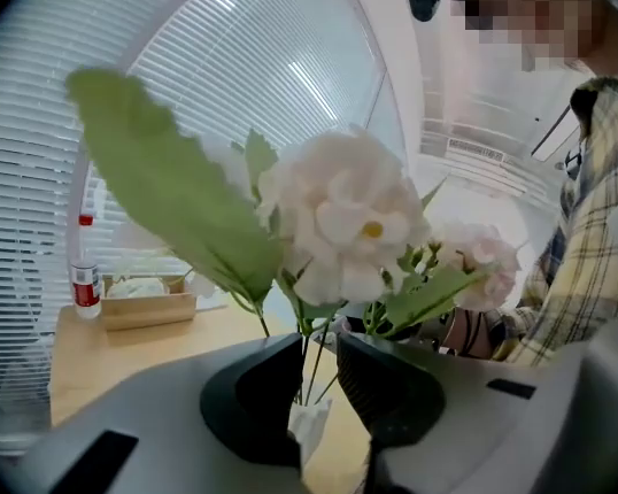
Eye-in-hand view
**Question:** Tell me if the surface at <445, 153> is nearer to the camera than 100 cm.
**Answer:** no

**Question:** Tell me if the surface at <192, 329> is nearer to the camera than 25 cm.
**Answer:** no

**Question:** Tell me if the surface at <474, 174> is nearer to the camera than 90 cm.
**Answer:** no

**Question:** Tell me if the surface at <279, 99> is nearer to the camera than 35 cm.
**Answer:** no

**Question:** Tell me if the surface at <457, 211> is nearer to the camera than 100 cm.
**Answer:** no

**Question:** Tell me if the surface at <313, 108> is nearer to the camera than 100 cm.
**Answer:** yes

